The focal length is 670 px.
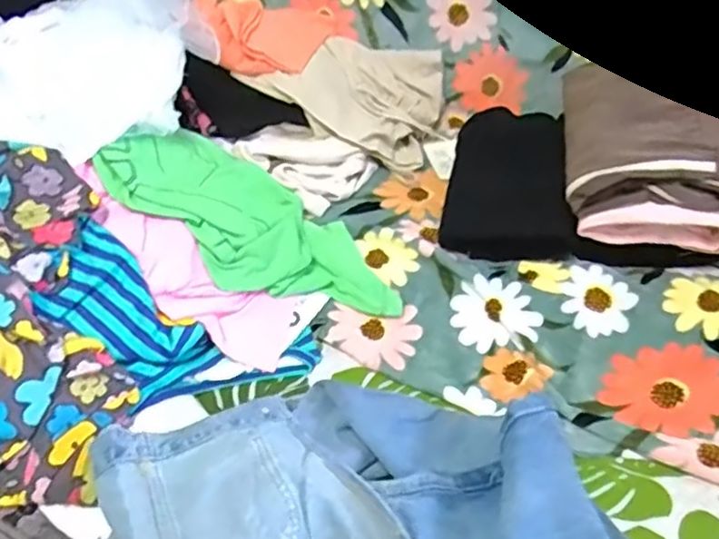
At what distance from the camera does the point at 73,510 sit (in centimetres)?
61.6

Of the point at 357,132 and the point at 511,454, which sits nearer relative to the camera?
the point at 511,454

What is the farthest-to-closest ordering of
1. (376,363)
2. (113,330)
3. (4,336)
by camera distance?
1. (376,363)
2. (113,330)
3. (4,336)

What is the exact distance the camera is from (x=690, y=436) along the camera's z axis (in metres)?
0.65

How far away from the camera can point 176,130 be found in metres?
0.86

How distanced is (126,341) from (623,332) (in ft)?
1.78

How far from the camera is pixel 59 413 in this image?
0.64 meters

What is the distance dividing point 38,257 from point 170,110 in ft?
0.86

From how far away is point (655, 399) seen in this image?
69.5 centimetres

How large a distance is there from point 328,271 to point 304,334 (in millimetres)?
92

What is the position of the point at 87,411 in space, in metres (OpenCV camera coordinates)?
(-0.266, 0.139, 0.653)

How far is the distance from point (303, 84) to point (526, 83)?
13.39 inches

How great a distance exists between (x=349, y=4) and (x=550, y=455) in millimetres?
768

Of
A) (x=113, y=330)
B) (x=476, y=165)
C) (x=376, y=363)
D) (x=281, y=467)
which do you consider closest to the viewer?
(x=281, y=467)

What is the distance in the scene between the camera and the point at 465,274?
83.1cm

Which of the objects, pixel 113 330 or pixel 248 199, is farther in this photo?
pixel 248 199

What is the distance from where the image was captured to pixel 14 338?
629 mm

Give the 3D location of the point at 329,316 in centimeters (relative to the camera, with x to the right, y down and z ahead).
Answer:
(-3.7, 5.6, 80.3)

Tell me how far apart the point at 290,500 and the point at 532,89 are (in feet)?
2.42

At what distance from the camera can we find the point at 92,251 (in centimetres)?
72.2

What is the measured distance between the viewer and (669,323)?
0.75 m

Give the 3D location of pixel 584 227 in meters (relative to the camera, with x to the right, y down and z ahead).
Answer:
(0.262, -0.049, 0.779)

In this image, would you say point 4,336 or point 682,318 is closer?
point 4,336
